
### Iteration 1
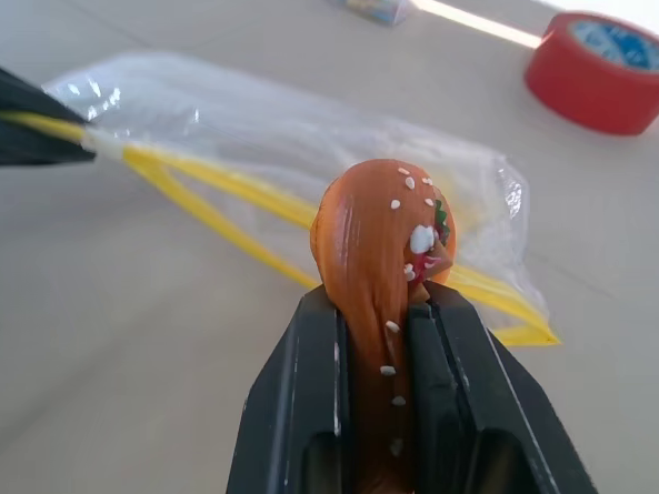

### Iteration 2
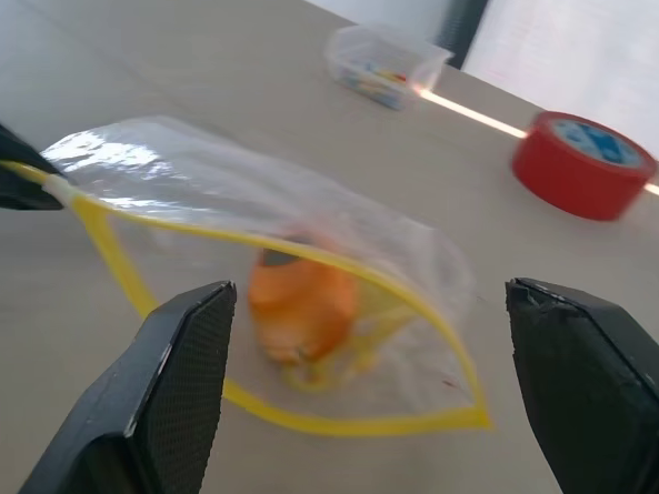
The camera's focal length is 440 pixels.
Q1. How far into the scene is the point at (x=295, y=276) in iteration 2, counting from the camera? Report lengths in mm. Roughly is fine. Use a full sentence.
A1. The point at (x=295, y=276) in iteration 2 appears at a camera distance of 171 millimetres.

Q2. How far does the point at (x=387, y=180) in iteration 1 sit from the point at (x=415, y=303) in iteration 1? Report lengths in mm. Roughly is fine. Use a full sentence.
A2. Going straight from the point at (x=415, y=303) in iteration 1 to the point at (x=387, y=180) in iteration 1 covers 23 millimetres.

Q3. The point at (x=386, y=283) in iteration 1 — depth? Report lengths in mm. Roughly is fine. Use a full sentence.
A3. The camera sees the point at (x=386, y=283) in iteration 1 at a depth of 71 millimetres.

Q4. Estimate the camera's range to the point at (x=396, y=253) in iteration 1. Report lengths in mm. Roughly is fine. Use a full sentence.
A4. The point at (x=396, y=253) in iteration 1 has a depth from the camera of 74 millimetres.

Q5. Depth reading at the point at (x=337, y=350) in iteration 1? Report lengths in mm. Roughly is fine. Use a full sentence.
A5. From where the picture was taken, the point at (x=337, y=350) in iteration 1 is about 64 millimetres away.

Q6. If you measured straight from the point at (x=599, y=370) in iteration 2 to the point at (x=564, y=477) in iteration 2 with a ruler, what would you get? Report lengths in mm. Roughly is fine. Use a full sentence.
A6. The point at (x=599, y=370) in iteration 2 and the point at (x=564, y=477) in iteration 2 sit about 23 millimetres from each other.

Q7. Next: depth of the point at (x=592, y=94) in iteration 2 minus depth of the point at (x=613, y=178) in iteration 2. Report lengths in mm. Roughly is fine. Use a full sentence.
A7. The distance from the camera to the point at (x=592, y=94) in iteration 2 exceeds that to the point at (x=613, y=178) in iteration 2 by 321 millimetres.

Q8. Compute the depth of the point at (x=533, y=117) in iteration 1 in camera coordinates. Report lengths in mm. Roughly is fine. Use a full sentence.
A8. The distance from the camera to the point at (x=533, y=117) in iteration 1 is 327 millimetres.

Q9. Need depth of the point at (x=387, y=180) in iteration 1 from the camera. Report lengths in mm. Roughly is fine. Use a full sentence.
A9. The distance between the lens and the point at (x=387, y=180) in iteration 1 is 80 millimetres.

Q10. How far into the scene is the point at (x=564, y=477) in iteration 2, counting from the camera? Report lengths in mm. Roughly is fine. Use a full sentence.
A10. In camera coordinates, the point at (x=564, y=477) in iteration 2 has a depth of 74 millimetres.

